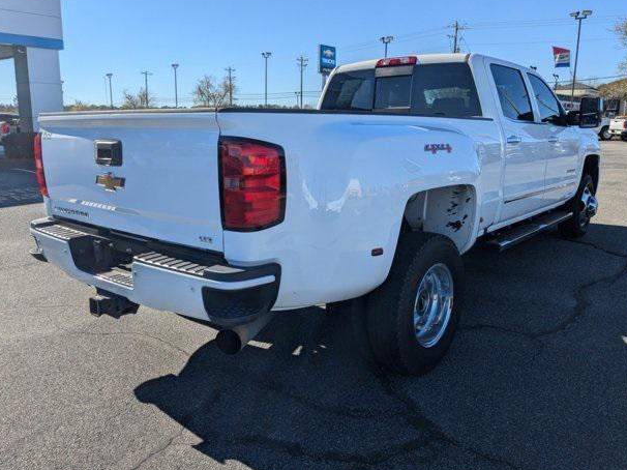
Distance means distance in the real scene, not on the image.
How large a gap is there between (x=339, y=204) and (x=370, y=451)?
4.14 feet

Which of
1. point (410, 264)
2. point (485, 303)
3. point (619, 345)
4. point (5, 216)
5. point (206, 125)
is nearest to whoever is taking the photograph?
point (206, 125)

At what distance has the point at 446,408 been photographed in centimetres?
314

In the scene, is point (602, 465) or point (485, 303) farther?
point (485, 303)

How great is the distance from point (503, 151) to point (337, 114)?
7.14 ft

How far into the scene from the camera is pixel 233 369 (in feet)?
11.9

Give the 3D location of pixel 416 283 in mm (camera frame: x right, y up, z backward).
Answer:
(617, -288, -3246)

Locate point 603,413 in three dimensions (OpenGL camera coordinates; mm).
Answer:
(1652, -1016, -3094)

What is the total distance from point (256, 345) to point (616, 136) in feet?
128

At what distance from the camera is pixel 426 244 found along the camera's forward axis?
10.9ft

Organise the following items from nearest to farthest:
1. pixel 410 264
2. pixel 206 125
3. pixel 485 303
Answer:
pixel 206 125 < pixel 410 264 < pixel 485 303

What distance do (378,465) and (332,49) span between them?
2092 cm

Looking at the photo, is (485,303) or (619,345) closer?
(619,345)

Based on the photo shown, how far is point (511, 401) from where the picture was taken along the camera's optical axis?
322 cm

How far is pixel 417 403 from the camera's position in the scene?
3.20 m

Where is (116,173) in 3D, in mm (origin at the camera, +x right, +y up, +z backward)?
(-1125, 351, -3070)

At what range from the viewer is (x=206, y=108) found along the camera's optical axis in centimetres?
265

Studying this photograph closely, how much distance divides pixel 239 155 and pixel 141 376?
1.82 meters

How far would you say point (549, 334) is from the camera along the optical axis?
417 cm

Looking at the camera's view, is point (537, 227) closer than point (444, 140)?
No

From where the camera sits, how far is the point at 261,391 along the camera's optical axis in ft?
10.9

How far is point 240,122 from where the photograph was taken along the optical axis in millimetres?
2493

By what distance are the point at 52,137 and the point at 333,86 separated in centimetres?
303
